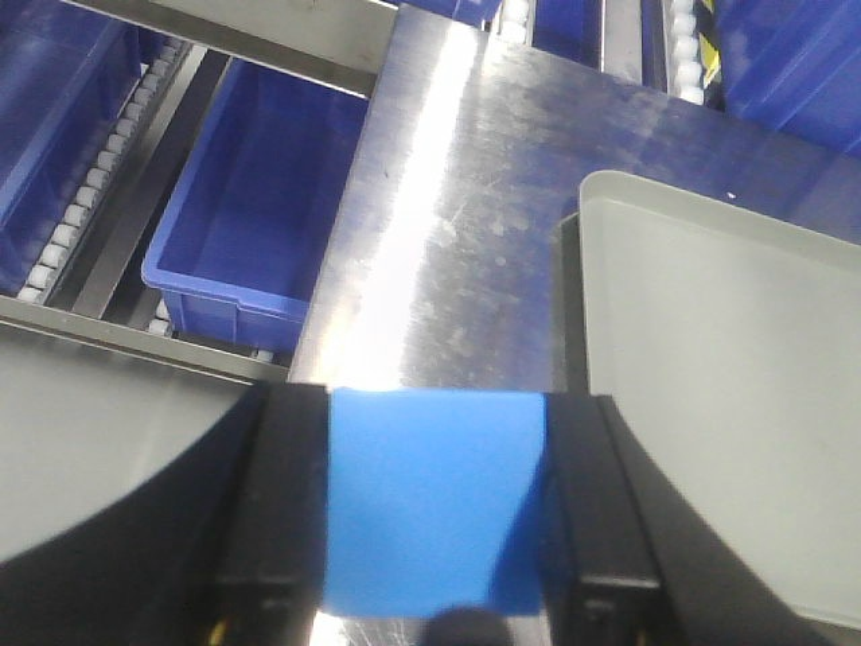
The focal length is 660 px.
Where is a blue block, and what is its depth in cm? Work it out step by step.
Pixel: (435, 470)
Edge pixels: (431, 613), (437, 390)
Size in pixels = sqrt((437 - 431)**2 + (613 - 390)**2) = 223 px
Physical size ~ 3.2 cm
Distance = focal length * physical size / size in pixels = 660 * 3.2 / 223 = 9.5 cm
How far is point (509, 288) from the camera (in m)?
0.353
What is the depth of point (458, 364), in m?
0.315
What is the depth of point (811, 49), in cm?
49.2
